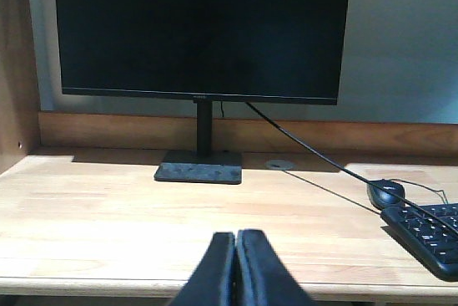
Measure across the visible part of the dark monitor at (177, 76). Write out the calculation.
Real size ≈ 55.0 cm
Edges: (61, 76), (339, 76)
Size in pixels = 339 − 61 = 278 px
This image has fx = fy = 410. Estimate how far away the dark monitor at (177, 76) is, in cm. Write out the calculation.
Distance from the camera = focal length × real size ÷ size in pixels = 410 × 55.0 ÷ 278 = 81.1 cm
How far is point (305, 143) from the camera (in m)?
0.952
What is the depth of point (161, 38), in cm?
79.7
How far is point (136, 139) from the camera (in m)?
0.998
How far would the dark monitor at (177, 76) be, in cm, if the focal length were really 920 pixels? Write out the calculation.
Distance from the camera = focal length × real size ÷ size in pixels = 920 × 55.0 ÷ 278 = 182.0 cm
